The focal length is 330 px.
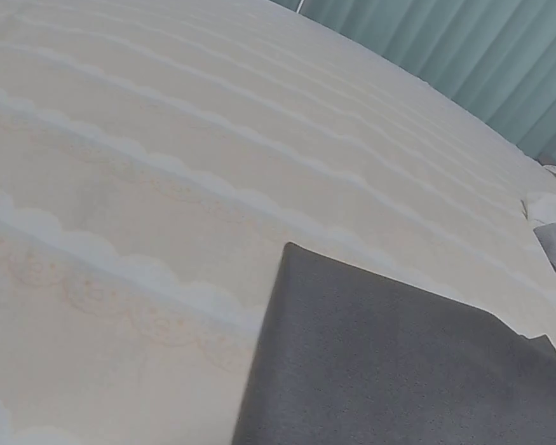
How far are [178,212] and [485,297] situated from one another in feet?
0.704

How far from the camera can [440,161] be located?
39.9 cm

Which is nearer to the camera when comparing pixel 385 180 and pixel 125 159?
pixel 125 159

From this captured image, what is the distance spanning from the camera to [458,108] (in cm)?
98.9

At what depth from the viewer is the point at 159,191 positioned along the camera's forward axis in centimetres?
17.3

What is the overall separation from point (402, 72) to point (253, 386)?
109.7 cm

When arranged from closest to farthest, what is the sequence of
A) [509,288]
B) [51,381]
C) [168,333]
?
1. [51,381]
2. [168,333]
3. [509,288]

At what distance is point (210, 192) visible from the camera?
0.608ft

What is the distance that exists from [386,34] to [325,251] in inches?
58.55

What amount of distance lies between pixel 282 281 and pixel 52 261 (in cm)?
9.8

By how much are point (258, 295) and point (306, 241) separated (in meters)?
0.051

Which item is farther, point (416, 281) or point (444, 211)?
point (444, 211)

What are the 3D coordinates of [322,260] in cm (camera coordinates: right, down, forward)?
(2.2, 1.9, 16.4)

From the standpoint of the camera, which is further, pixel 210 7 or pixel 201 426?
pixel 210 7

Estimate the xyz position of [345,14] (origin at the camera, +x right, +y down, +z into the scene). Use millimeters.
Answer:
(258, -907, 1329)

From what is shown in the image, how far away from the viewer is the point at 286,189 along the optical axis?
21.3cm

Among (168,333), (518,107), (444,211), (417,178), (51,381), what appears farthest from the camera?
(518,107)

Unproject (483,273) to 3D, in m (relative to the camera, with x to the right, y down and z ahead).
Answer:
(0.166, 0.036, 0.233)

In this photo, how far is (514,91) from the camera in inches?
49.92

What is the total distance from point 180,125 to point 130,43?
176 millimetres

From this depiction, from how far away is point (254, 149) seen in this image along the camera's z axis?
238mm

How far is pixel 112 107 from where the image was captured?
0.721ft

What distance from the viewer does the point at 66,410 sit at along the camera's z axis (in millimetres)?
84
